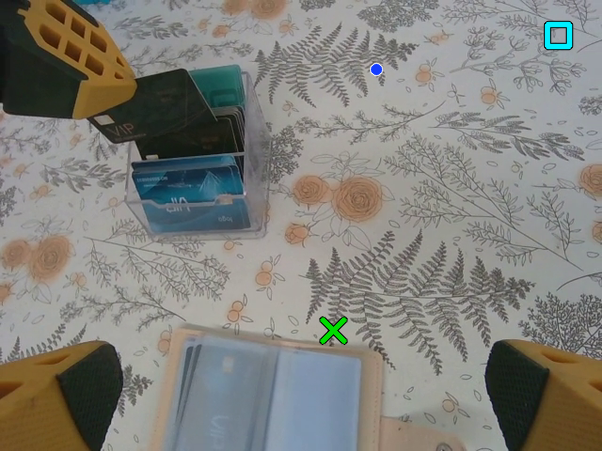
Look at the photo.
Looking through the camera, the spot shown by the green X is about 27 cm away.
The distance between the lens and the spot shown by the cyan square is 31 cm.
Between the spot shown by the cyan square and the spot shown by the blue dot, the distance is 15 cm.
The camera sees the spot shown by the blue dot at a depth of 34 cm.
